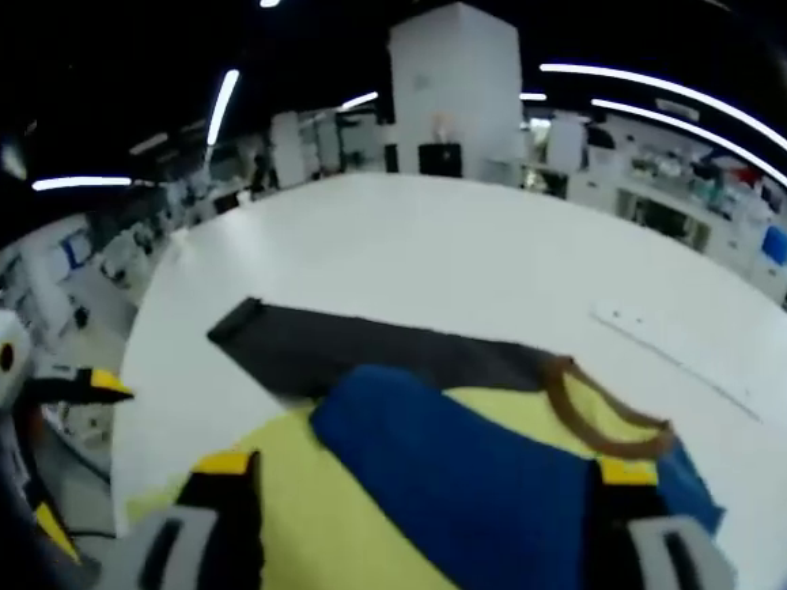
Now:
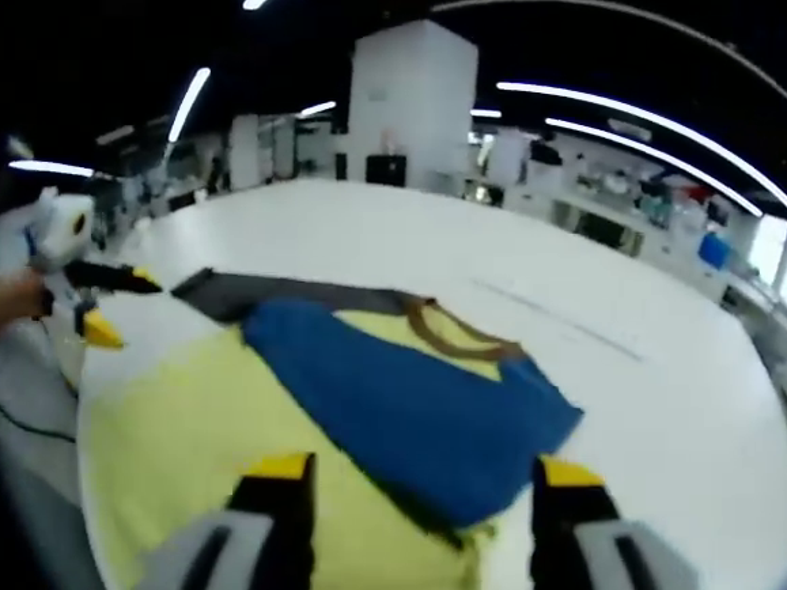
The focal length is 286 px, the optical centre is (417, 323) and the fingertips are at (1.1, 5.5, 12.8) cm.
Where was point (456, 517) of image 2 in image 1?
out of view
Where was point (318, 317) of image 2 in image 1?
[428, 401]
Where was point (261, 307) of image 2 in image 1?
[343, 384]
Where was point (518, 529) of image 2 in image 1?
out of view
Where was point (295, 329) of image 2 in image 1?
[400, 428]
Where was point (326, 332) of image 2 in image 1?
[447, 432]
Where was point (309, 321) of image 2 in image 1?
[417, 410]
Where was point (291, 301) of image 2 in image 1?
[385, 372]
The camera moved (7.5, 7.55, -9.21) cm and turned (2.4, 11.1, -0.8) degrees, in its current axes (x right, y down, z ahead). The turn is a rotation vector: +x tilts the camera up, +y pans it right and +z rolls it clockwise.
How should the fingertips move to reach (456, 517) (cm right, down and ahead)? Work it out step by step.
Match in image 1: out of view, so can't triangulate
Depth by eye: about 13.6 cm
Right of the camera: about 2.2 cm
Down from the camera: about 11.1 cm
From the fingertips = (right, down, depth) - fingertips = (2.2, 11.1, 13.6) - (1.1, 5.5, 12.8) = (1.1, 5.6, 0.8) cm
Between the fingers? no
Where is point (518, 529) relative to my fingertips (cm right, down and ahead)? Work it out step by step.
Match in image 1: out of view, so can't triangulate
Depth by eye: about 14.1 cm
Right of the camera: about 6.5 cm
Down from the camera: about 13.3 cm
From the fingertips = (right, down, depth) - fingertips = (6.5, 13.3, 14.1) - (1.1, 5.5, 12.8) = (5.4, 7.8, 1.3) cm
Between the fingers? no
